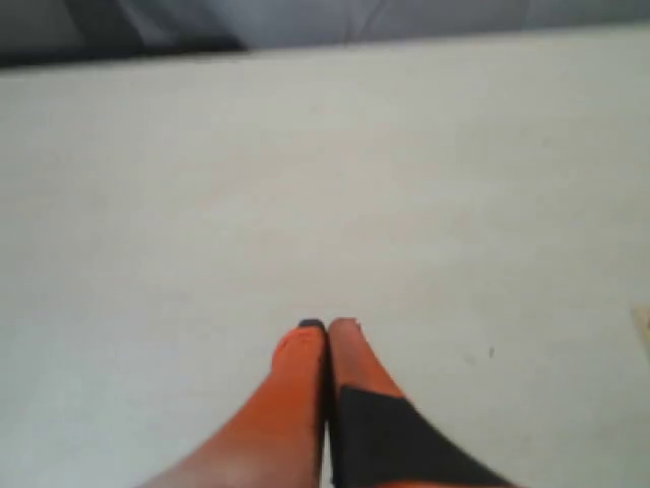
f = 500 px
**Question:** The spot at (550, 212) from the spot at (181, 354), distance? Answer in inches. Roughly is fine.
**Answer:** 13

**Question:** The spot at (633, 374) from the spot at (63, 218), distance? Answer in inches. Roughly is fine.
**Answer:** 19

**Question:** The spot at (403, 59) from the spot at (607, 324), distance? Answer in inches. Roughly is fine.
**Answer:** 14

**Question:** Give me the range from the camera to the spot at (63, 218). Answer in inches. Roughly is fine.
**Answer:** 18

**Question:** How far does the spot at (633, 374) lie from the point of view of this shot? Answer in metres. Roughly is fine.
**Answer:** 0.36

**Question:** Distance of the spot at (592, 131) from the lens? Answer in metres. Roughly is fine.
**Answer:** 0.50

